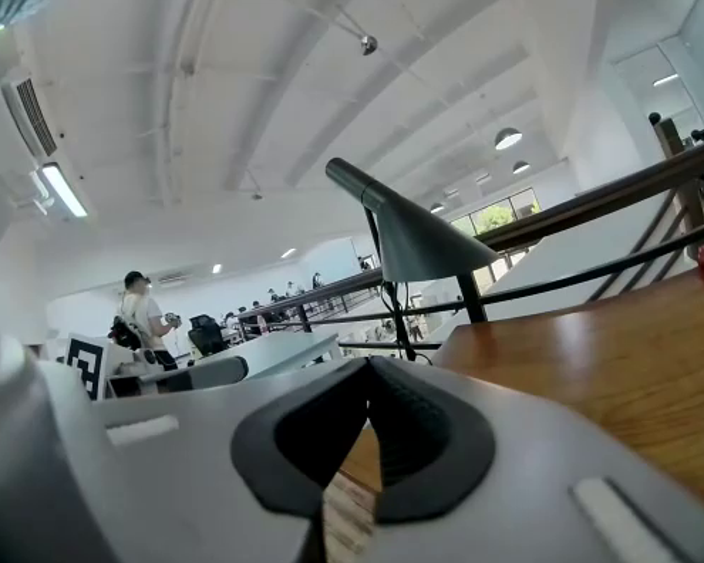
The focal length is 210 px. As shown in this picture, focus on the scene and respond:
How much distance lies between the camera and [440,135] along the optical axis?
4.590m

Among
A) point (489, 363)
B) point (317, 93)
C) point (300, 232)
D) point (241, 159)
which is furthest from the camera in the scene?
point (300, 232)

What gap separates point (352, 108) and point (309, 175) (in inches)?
87.29

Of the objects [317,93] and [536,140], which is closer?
[317,93]

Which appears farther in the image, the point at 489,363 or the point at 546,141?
the point at 546,141

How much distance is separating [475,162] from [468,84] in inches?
125.26

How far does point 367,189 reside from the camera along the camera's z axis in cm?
38.4

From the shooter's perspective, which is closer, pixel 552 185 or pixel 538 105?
pixel 538 105

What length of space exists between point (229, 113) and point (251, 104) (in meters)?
0.366

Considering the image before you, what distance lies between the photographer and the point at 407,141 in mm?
4635

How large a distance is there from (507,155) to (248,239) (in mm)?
7964

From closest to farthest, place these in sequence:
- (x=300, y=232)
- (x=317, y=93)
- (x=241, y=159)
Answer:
(x=317, y=93)
(x=241, y=159)
(x=300, y=232)

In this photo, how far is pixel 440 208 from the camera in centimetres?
715.9

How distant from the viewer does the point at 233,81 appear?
6.562 ft

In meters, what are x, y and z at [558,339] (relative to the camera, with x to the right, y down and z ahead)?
(0.528, 0.168, 0.420)

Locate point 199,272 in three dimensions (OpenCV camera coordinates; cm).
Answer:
(-398.7, -15.2, 506.0)

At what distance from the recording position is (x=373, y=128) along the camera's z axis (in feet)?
13.447

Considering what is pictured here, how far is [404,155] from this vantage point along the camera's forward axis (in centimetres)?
532.7

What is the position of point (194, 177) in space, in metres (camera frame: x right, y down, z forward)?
(-3.267, -2.021, 3.551)

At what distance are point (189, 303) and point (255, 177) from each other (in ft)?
12.243

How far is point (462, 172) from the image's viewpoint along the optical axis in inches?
241.39

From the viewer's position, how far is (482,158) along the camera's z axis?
543.8 centimetres

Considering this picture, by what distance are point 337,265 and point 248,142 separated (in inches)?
171.47
